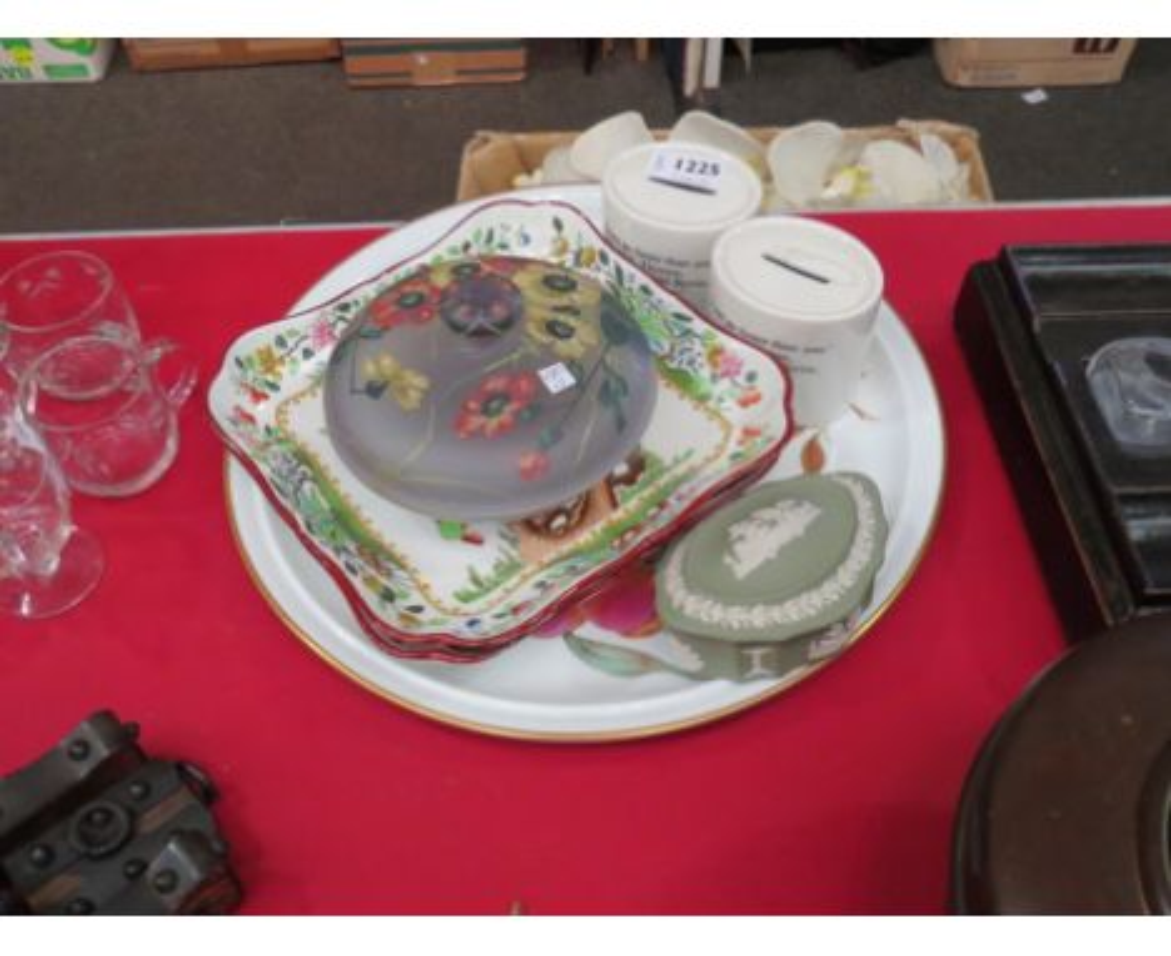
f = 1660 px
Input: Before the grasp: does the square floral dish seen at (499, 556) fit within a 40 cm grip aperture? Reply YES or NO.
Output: YES.
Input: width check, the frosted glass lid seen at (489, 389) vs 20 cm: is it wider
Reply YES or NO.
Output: NO.
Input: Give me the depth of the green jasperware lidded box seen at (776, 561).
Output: Roughly 70.3 cm.
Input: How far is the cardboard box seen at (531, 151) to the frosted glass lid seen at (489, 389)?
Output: Roughly 57.5 cm.
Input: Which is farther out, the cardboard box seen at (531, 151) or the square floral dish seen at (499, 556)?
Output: The cardboard box.
